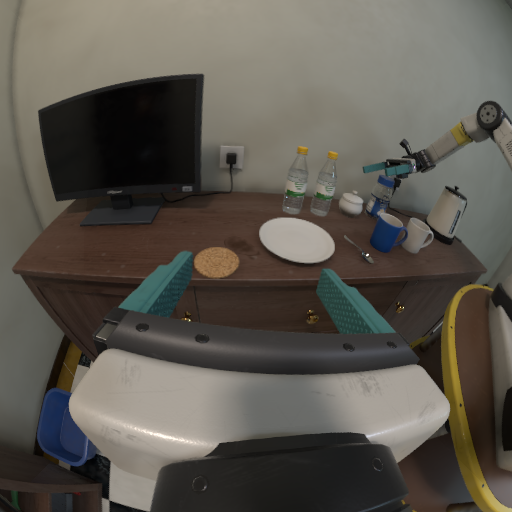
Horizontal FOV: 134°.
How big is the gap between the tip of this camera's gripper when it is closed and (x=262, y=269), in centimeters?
29.3

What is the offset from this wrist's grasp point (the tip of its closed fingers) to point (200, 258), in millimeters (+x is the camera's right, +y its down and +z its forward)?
(-124, -9, 292)

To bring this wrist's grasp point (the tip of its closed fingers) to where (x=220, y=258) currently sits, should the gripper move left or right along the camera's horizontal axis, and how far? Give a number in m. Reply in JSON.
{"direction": "left", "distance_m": 0.080}

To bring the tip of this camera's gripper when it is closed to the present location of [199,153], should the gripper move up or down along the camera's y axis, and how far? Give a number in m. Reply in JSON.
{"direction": "up", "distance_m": 0.287}

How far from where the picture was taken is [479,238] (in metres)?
1.13

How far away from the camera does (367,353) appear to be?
2.56 inches

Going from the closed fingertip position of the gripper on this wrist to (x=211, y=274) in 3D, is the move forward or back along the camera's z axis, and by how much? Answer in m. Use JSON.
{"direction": "forward", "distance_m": 0.257}

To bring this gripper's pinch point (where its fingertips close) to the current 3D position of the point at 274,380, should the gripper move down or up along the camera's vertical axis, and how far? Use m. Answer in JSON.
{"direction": "down", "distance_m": 0.018}

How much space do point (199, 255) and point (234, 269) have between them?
0.09 meters

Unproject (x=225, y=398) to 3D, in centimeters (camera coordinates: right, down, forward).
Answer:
(-0.7, 3.3, 4.4)

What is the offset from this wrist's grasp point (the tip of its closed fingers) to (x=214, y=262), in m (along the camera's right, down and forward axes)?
(-0.091, -0.001, 0.286)

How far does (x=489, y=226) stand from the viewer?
1.06 meters

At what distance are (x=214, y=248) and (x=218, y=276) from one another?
0.307ft

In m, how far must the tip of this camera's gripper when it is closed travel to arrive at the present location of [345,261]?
0.41

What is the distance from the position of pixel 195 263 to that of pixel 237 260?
9.3 centimetres

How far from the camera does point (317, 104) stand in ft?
2.02

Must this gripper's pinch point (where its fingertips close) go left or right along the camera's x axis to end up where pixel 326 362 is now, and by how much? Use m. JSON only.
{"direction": "right", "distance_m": 0.021}

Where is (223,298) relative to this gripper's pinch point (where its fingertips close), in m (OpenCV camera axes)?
(-0.077, 0.084, 0.314)

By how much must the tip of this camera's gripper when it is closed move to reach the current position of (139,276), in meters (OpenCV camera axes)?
(-0.249, 0.029, 0.236)

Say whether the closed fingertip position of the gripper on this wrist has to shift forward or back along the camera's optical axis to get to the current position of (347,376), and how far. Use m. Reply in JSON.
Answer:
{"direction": "back", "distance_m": 0.131}
